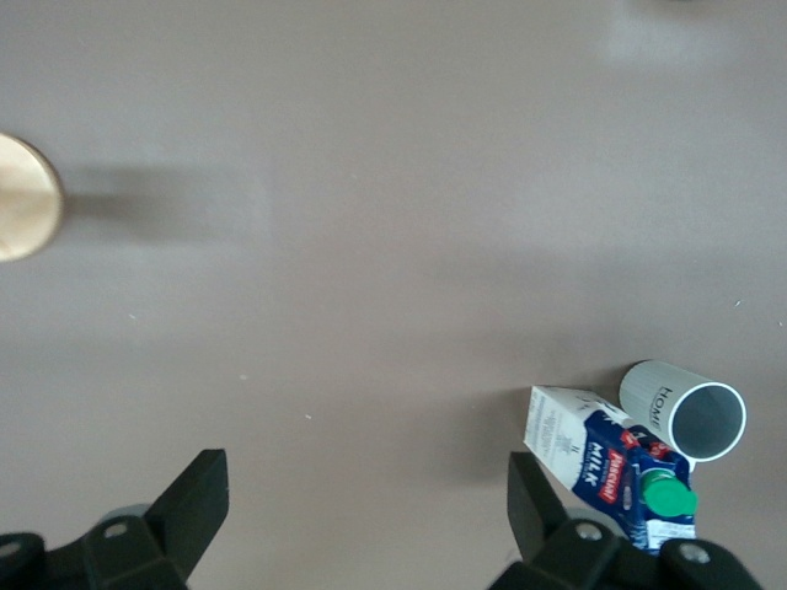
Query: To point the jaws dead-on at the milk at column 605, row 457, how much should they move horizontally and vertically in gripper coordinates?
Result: right: 0.191 m and down: 0.096 m
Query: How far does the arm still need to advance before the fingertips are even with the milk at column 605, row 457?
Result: about 0.241 m
